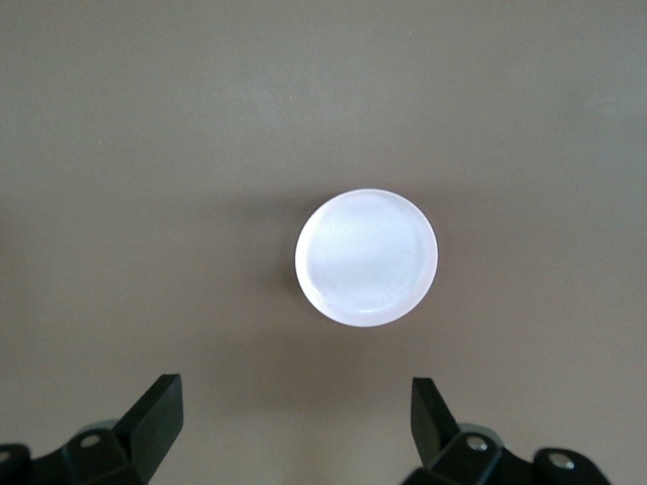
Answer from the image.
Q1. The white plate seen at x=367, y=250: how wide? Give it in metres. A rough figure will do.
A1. Approximately 0.18 m.

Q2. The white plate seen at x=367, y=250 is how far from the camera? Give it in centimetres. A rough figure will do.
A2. Approximately 52 cm.

